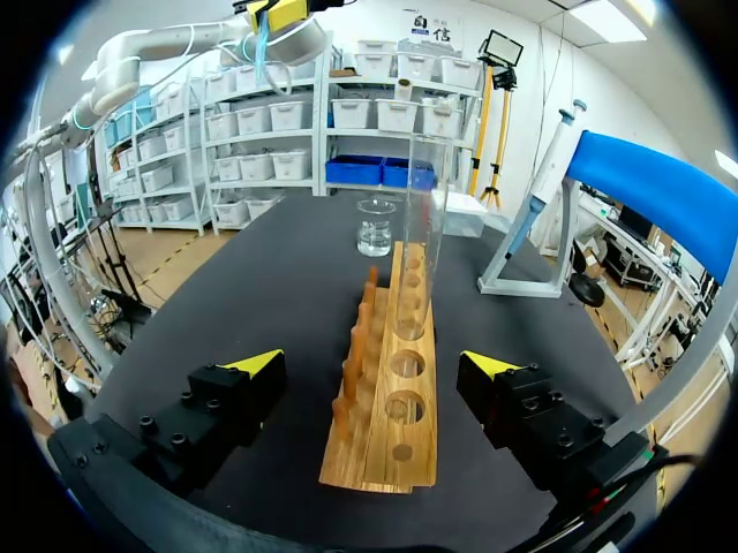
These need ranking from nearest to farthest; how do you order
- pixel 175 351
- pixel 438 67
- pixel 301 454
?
pixel 301 454
pixel 175 351
pixel 438 67

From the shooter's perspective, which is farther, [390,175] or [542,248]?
[542,248]

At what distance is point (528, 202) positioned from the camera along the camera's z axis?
24.5 centimetres

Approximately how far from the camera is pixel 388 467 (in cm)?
8.5

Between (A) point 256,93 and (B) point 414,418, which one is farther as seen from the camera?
(A) point 256,93

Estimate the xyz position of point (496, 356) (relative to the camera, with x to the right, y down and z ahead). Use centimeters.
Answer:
(14.1, 10.1, 24.2)

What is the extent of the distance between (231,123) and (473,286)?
2255 mm

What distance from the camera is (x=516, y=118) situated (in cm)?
171.5

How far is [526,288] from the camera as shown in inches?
13.25

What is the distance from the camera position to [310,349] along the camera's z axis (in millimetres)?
245

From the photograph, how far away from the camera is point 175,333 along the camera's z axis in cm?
23.1

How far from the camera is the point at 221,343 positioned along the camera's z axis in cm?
23.4

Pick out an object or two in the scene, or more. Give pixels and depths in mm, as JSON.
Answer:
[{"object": "pipette", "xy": [542, 186], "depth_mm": 217}, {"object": "tube", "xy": [421, 230], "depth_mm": 119}, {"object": "rack", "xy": [386, 403], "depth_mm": 118}]

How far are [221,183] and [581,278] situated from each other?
2.935 meters

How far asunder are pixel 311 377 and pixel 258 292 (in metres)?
0.162

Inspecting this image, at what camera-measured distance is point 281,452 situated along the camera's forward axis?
0.146 m

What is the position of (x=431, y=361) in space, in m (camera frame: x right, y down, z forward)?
(0.036, 0.057, 0.141)

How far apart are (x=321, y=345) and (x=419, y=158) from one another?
8.44 inches
